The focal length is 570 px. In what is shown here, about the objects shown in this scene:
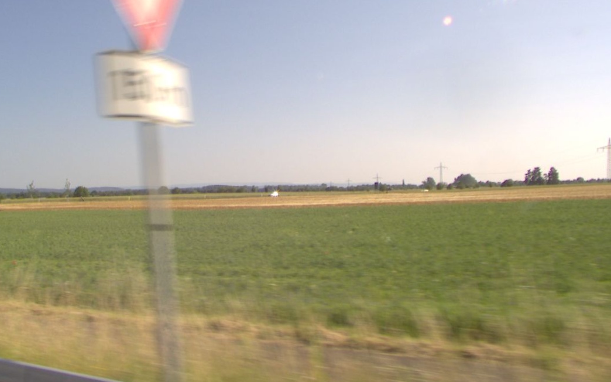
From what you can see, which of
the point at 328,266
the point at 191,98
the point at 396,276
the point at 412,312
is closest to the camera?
the point at 191,98

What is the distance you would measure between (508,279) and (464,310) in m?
4.30

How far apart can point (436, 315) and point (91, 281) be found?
32.2 ft

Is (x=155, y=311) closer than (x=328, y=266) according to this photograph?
Yes

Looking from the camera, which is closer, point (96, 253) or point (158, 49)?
point (158, 49)

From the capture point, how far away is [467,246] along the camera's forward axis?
887 inches

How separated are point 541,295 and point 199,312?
727cm

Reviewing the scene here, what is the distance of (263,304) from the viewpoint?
1194 cm

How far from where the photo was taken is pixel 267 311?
37.6ft

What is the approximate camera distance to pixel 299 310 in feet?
36.3

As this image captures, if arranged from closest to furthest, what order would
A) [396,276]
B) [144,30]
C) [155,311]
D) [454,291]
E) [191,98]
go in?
1. [144,30]
2. [191,98]
3. [155,311]
4. [454,291]
5. [396,276]

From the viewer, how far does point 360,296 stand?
1261 cm

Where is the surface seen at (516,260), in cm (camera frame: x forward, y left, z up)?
(1751, -587, -191)

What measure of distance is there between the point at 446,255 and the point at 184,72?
59.9 feet

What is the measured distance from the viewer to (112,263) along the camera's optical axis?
66.0ft

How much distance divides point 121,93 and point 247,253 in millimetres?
19492

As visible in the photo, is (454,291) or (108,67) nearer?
(108,67)

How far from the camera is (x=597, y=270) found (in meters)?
15.2

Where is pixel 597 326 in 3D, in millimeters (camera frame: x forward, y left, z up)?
(9380, -4292, -1953)

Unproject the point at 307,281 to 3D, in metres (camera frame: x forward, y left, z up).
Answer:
(15.06, -0.01, -2.25)

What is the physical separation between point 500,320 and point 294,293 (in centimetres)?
469

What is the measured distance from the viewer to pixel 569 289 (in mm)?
13741

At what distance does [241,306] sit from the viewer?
1196 cm
